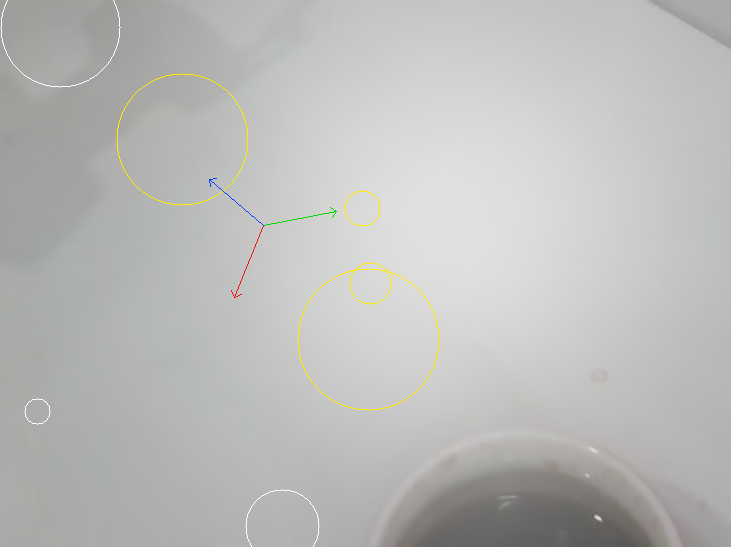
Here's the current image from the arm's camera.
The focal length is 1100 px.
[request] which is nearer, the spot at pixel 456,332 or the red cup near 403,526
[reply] the red cup near 403,526
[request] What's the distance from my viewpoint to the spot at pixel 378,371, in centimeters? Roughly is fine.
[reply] 39 centimetres
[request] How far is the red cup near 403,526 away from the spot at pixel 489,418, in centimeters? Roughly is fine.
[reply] 9 centimetres
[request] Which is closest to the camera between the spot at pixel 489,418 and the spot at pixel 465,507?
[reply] the spot at pixel 465,507
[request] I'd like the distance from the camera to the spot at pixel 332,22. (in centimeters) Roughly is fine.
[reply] 48 centimetres
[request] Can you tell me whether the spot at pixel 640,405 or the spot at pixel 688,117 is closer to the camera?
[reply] the spot at pixel 640,405
